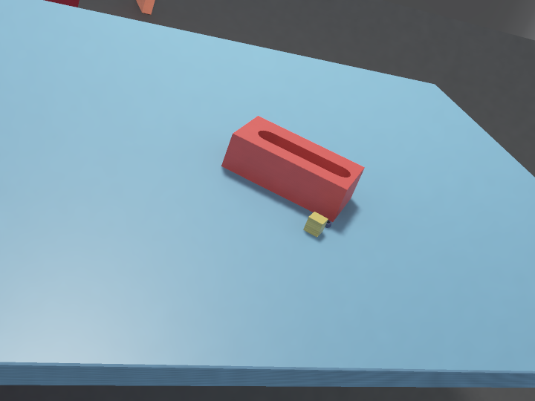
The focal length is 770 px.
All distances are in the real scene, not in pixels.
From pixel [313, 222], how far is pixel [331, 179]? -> 8.2 centimetres.
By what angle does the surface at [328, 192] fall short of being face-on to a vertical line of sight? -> 90 degrees.
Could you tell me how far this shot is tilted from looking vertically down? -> 62 degrees.
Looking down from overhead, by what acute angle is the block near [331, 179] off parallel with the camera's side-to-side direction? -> 22 degrees.
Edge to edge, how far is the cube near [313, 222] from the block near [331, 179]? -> 3.9 centimetres.
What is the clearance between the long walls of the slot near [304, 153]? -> 3.7 centimetres.
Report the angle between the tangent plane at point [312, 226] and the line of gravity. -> 0 degrees.
